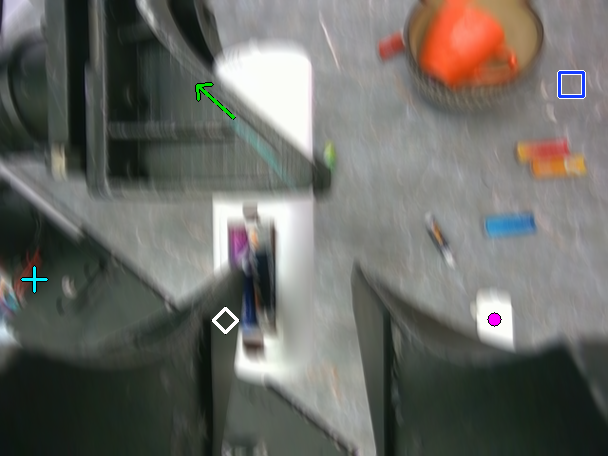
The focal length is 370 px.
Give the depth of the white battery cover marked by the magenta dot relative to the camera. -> 306 mm.
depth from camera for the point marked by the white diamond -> 113 mm.
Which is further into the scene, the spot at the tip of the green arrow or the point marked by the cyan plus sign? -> The point marked by the cyan plus sign.
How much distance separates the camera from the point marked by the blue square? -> 352 mm.
